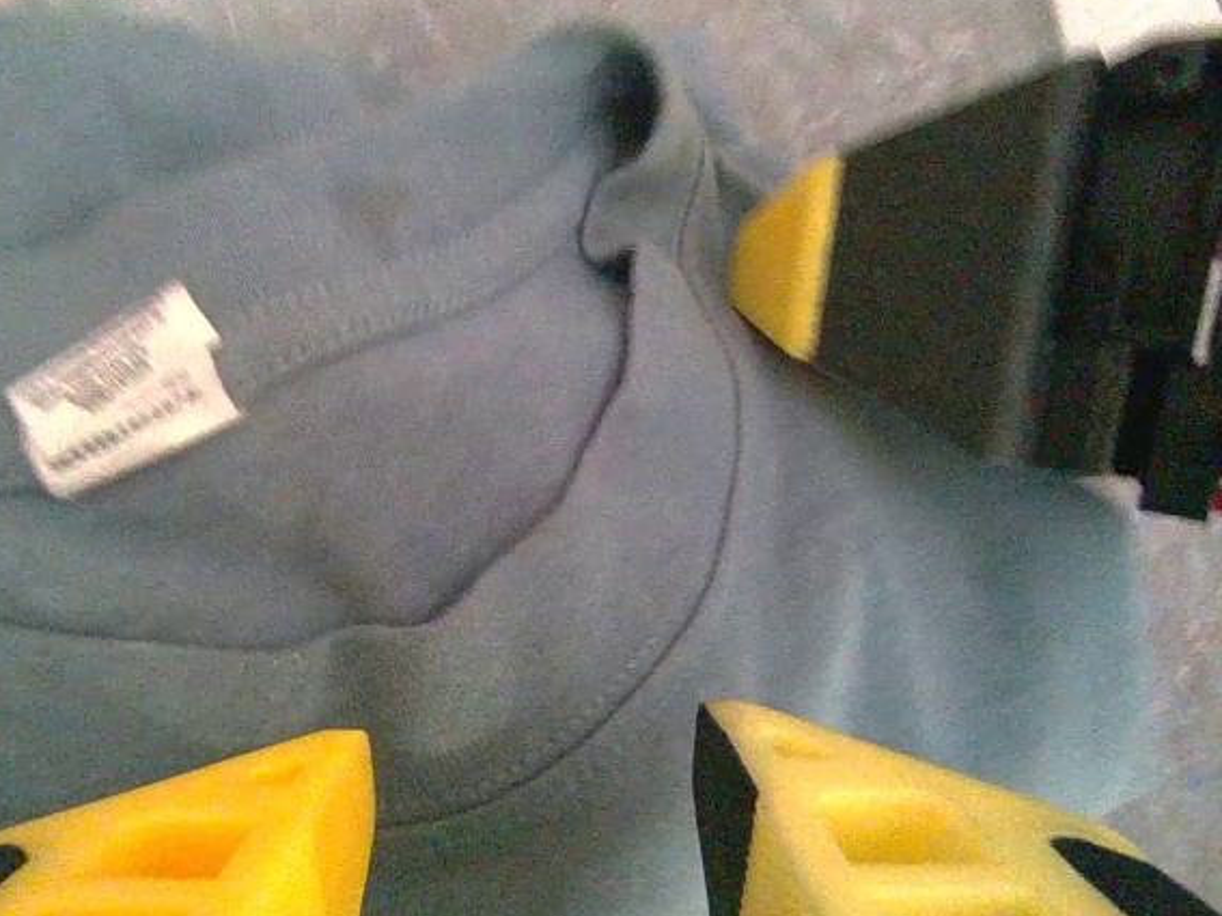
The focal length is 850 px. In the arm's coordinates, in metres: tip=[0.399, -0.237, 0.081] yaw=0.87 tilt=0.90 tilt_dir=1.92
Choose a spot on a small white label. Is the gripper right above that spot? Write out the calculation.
Small white label: pixel (132, 395)
Spot straight below the gripper: (403, 736)
Error right in the picture ~ -0.041 m
Error up in the picture ~ 0.050 m
Picture right, in the arm's axes = (cos(yaw), sin(yaw)) = (cos(0.87), sin(0.87)) = (0.645, 0.764)
Picture up, in the arm's axes = (-sin(yaw), cos(yaw)) = (-0.764, 0.645)
Move = error right * picture right + error up * picture up = -0.041 * (0.645, 0.764) + 0.050 * (-0.764, 0.645) = (-0.065, 0.001) m
Target = tip + move = (0.399, -0.237) + (-0.065, 0.001) = (0.334, -0.236) m
Distance to move = sqrt((-0.065)**2 + 0.001**2) = 0.065 m
Lined up (within 0.02 m)? 0.065 >= 0.02, so no
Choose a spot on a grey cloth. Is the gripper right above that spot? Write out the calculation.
Grey cloth: pixel (524, 509)
Spot straight below the gripper: (403, 736)
Error right in the picture ~ 0.022 m
Error up in the picture ~ 0.037 m
Picture right, in the arm's axes = (cos(yaw), sin(yaw)) = (cos(0.87), sin(0.87)) = (0.645, 0.764)
Picture up, in the arm's axes = (-sin(yaw), cos(yaw)) = (-0.764, 0.645)
Move = error right * picture right + error up * picture up = 0.022 * (0.645, 0.764) + 0.037 * (-0.764, 0.645) = (-0.014, 0.041) m
Target = tip + move = (0.399, -0.237) + (-0.014, 0.041) = (0.385, -0.196) m
Distance to move = sqrt((-0.014)**2 + 0.041**2) = 0.043 m
Lined up (within 0.02 m)? 0.043 >= 0.02, so no
